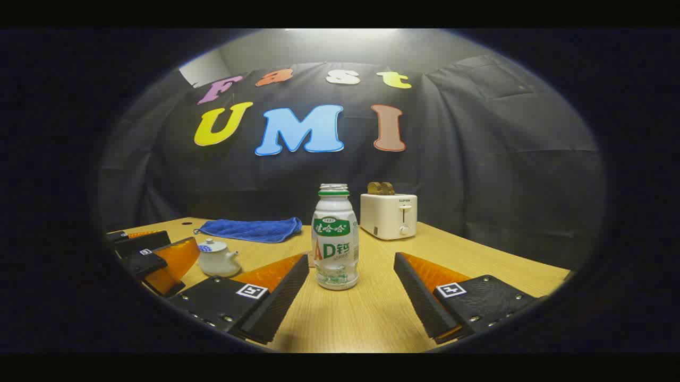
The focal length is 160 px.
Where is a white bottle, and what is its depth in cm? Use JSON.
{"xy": [333, 220], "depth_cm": 19.1}
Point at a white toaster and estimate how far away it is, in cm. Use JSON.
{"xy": [388, 218], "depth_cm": 41.6}
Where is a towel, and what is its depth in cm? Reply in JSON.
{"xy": [251, 231], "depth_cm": 40.0}
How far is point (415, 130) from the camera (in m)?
0.59
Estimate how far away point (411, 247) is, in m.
0.36
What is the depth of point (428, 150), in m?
0.61
